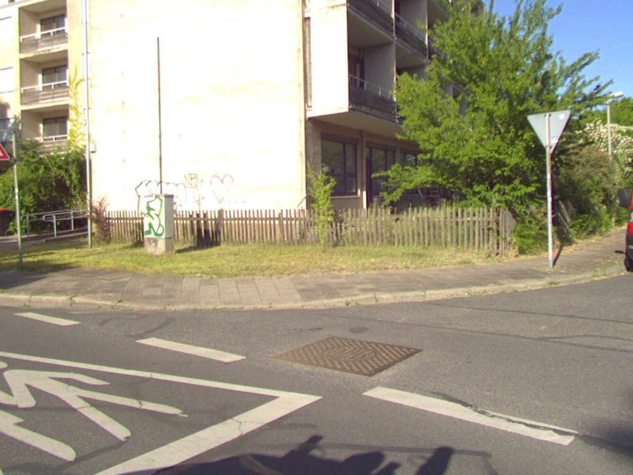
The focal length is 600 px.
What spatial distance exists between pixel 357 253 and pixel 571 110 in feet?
16.6

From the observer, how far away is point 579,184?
660 inches

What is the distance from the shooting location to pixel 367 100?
1786cm

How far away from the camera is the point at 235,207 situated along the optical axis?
58.4 ft

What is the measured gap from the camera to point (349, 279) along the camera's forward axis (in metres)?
10.2

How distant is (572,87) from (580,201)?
609cm

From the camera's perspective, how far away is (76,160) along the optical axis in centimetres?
2548

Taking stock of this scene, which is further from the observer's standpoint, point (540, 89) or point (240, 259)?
point (240, 259)

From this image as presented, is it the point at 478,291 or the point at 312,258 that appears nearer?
the point at 478,291

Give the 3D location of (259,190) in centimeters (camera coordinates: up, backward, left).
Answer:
(136, -1744, 168)

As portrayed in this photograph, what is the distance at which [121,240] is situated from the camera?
16.7m

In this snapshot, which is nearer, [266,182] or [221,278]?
[221,278]

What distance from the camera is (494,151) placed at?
11912 millimetres

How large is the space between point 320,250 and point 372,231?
1.24 meters

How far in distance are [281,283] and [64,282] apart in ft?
12.8

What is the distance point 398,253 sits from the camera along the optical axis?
12642mm

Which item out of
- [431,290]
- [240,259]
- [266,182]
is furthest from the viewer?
[266,182]

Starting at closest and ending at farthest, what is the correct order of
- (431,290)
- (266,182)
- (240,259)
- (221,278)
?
(431,290) → (221,278) → (240,259) → (266,182)

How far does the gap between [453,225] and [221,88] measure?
819 centimetres

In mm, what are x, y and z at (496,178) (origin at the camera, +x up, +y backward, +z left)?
(1243, -12938, -3826)

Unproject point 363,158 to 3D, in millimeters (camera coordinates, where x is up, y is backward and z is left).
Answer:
(2673, -20652, -1603)

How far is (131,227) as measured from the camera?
16400mm

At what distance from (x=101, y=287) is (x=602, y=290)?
7753 millimetres
